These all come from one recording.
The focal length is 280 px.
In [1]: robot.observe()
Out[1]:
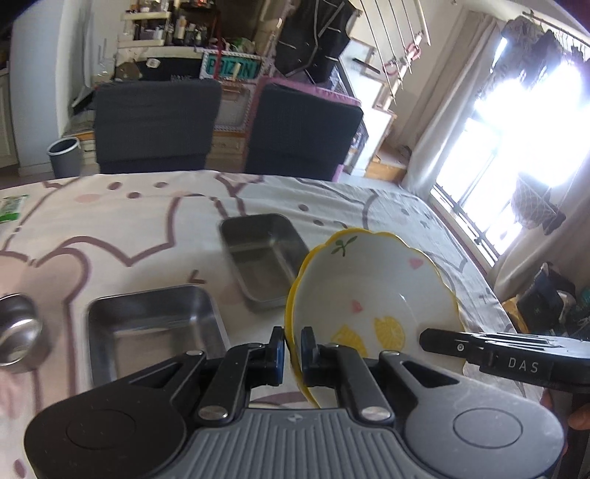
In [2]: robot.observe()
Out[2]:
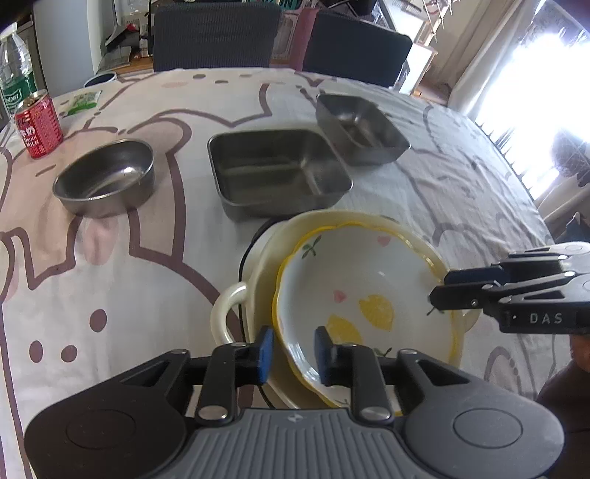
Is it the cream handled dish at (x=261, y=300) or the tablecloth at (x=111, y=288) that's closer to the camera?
The cream handled dish

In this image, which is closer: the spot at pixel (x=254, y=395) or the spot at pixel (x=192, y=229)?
The spot at pixel (x=254, y=395)

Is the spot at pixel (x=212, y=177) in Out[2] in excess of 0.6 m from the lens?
No

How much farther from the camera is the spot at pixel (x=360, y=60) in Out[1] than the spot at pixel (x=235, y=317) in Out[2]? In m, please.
1.33 m

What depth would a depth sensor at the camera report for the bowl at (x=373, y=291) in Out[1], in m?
Roughly 0.21 m

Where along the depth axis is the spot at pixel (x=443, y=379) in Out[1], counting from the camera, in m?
Roughly 0.07 m

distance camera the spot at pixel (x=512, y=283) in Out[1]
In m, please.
Roughly 1.72 m

